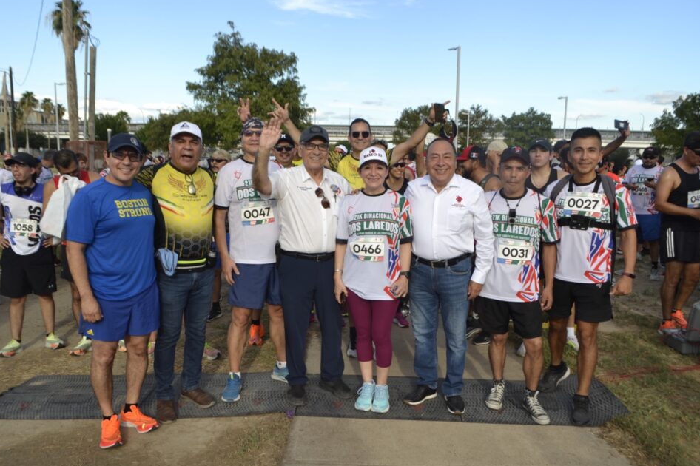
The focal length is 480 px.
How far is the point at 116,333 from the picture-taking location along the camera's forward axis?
3190mm

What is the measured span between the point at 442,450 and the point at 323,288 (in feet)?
4.64

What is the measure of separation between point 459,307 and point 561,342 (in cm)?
116

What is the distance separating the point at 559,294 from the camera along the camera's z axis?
379cm

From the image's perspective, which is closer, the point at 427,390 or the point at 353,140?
the point at 427,390

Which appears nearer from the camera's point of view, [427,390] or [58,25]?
[427,390]

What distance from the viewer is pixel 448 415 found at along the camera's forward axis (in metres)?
3.68

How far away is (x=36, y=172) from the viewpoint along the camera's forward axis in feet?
17.1

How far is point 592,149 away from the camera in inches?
141

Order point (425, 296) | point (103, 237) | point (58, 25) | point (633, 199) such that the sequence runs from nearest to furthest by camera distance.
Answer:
1. point (103, 237)
2. point (425, 296)
3. point (633, 199)
4. point (58, 25)

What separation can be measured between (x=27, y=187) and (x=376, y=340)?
159 inches

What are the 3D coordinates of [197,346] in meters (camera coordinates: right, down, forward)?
(-1.22, 0.90, 3.79)

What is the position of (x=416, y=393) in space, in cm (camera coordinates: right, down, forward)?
(53, 129, 383)

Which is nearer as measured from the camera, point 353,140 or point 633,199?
point 353,140

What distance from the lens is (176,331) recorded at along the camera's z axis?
142 inches

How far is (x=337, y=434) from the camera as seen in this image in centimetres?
339

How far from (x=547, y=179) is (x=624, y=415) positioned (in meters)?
2.31

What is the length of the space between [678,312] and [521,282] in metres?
3.25

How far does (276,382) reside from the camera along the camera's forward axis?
421 cm

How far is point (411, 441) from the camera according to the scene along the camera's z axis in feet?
10.9

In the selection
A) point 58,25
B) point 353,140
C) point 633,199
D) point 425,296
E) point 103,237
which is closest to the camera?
point 103,237

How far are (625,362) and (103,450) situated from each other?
4681 mm

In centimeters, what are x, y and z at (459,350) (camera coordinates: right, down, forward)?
(85, 91, 372)
